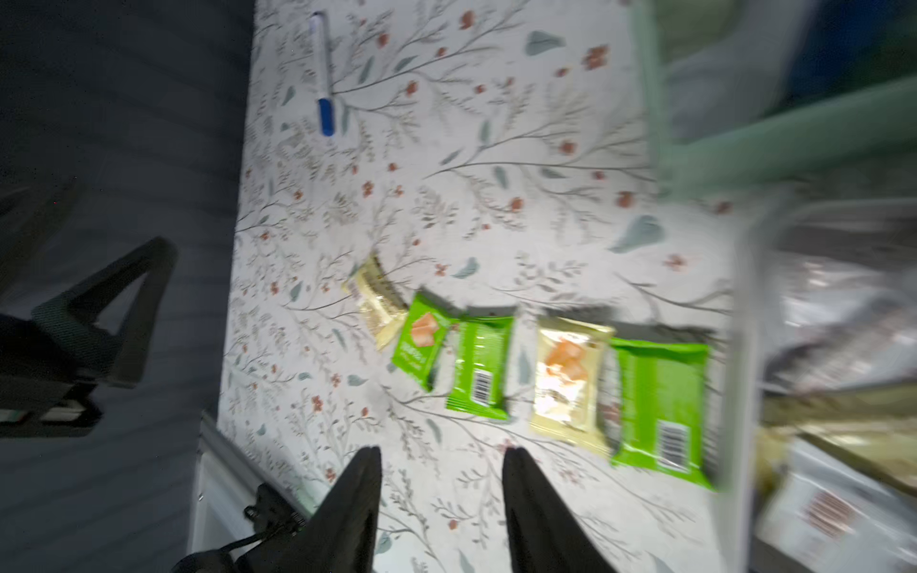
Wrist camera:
How far in front of the end effector tip, along its axis, is the pale yellow packet located at (571,341) (metres)?
Answer:
approximately 0.12 metres
Quick one: lateral offset from the jaws to the pale yellow packet located at (571,341) (metres)?
Answer:
0.09 metres to the right
